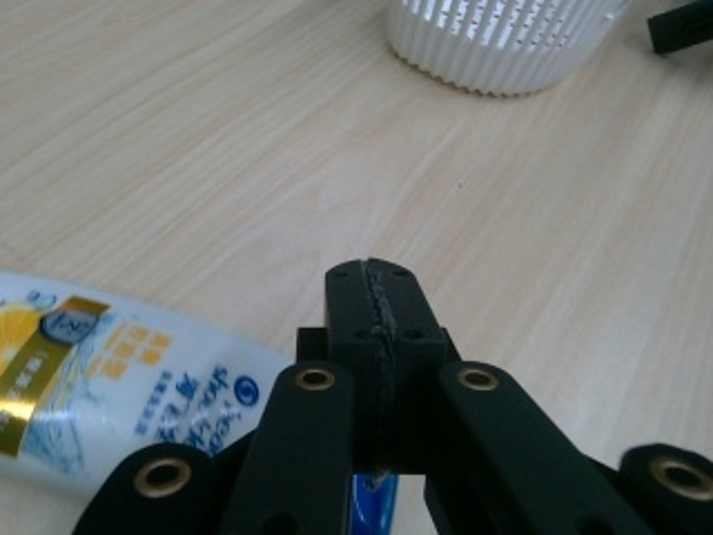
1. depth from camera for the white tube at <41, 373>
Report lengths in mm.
~126 mm
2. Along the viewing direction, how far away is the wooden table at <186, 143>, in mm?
~222 mm
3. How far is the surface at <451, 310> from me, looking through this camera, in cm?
~19.9 cm
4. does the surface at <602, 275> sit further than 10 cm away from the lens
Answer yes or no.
yes
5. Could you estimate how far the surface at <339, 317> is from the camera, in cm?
~8.5 cm
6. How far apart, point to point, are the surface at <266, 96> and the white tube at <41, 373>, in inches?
~6.8 in
